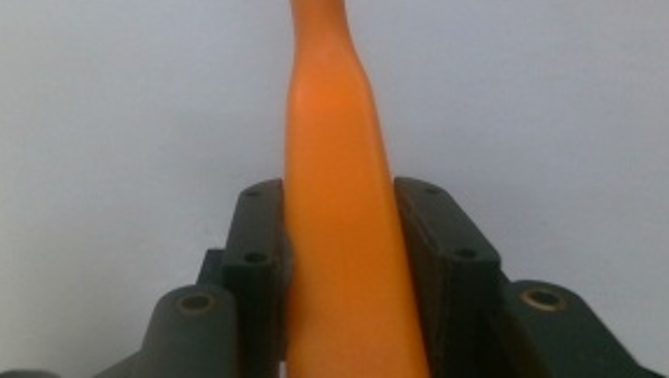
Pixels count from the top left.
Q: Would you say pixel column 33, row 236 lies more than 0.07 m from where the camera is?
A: yes
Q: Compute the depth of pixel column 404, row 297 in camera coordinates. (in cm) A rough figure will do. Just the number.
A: 8
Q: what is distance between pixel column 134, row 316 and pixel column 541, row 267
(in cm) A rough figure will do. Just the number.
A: 13
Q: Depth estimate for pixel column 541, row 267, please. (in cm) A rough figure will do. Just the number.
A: 17
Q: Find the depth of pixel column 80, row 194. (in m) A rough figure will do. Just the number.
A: 0.18
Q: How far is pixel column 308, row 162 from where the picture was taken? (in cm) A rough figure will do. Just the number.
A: 10
